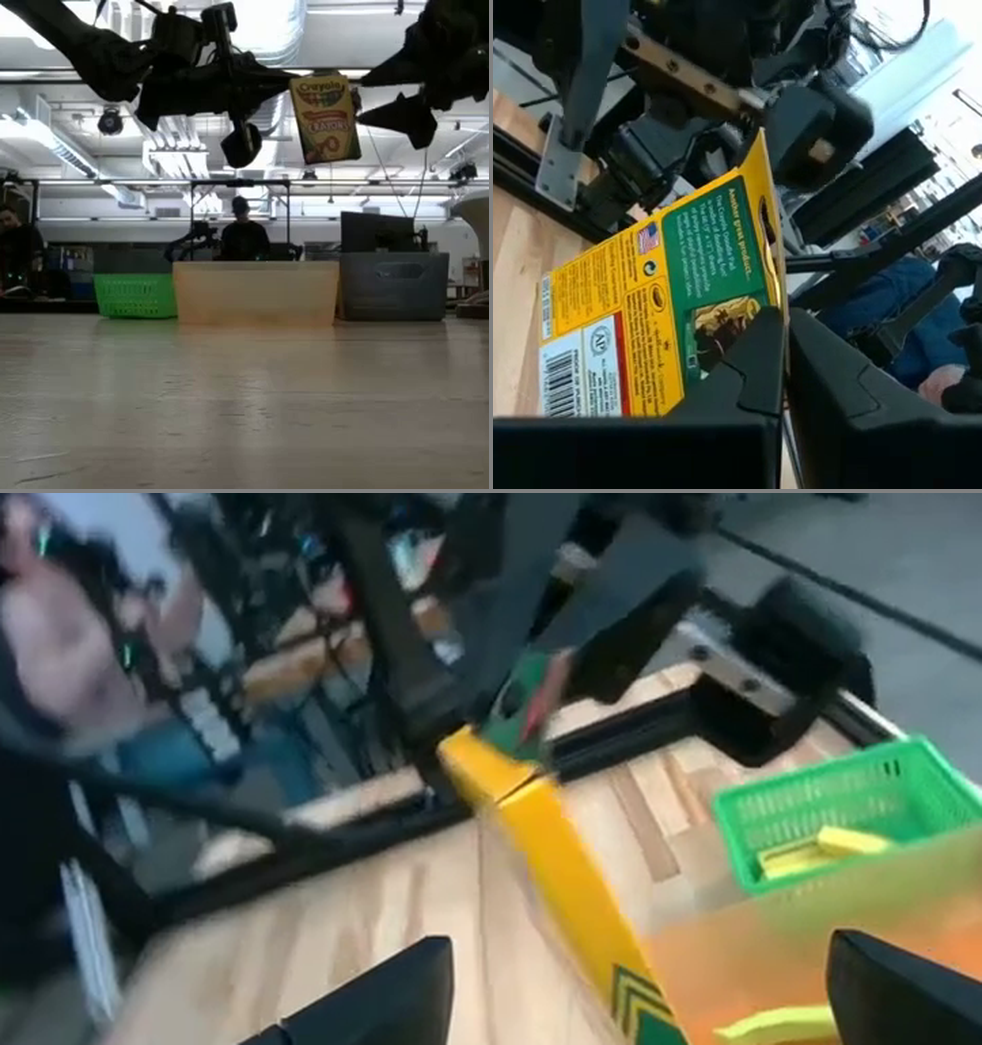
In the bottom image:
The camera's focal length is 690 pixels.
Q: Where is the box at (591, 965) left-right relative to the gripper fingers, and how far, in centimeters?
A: 1.1 to the left
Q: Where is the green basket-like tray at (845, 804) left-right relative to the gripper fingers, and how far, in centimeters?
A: 17.1 to the right
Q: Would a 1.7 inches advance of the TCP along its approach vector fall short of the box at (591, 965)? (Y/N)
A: N
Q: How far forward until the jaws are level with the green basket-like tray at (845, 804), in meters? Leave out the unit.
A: 0.379
